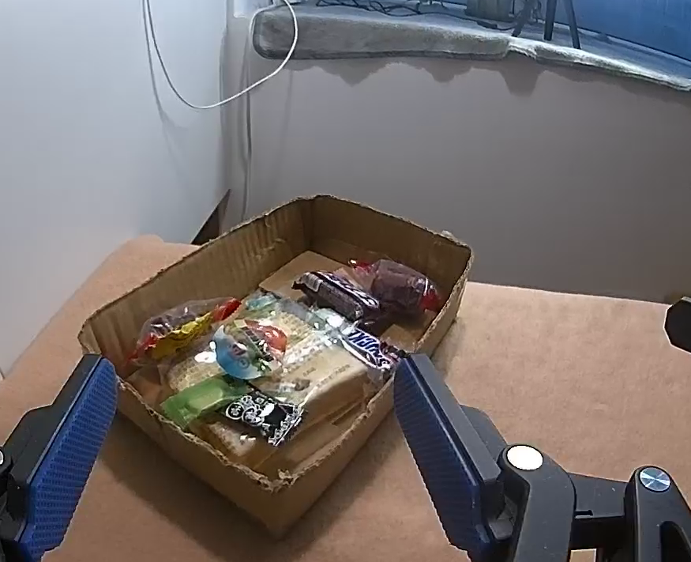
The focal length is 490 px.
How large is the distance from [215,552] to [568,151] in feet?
2.652

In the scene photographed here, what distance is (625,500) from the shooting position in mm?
74

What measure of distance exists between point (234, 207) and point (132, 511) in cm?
72.3

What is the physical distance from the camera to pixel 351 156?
32.45 inches

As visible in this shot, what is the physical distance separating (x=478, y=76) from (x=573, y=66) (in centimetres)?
17.4

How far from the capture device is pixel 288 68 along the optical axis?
2.456 ft

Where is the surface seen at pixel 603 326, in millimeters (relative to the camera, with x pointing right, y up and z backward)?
(247, -47, -416)

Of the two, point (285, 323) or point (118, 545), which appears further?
point (285, 323)

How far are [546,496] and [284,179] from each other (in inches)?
32.73

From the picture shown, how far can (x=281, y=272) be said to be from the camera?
0.430m

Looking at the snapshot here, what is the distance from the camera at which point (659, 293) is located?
91.6 centimetres

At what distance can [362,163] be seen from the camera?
828mm

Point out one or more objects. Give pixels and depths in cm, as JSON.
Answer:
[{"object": "white cabinet", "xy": [28, 65], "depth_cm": 27.7}, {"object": "shallow cardboard box", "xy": [447, 262], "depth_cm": 39.5}, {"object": "tan-covered table", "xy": [542, 420], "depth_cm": 32.5}, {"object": "green packet", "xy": [198, 405], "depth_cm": 25.3}]

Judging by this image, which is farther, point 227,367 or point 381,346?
point 381,346

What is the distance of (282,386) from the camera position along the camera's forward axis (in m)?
0.281

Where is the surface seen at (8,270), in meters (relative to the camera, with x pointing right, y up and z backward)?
(-0.250, 0.003, -0.302)

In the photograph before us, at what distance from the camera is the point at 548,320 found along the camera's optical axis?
1.380ft

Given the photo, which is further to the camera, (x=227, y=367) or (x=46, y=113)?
(x=46, y=113)
